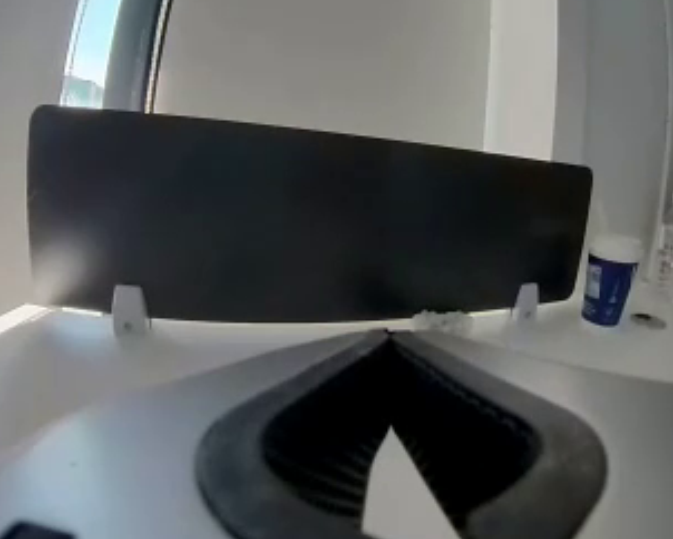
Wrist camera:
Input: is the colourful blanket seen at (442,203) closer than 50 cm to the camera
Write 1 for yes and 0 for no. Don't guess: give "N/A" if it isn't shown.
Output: N/A
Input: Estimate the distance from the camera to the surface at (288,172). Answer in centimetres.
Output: 36.7 cm
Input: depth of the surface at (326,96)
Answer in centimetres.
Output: 57.4 cm
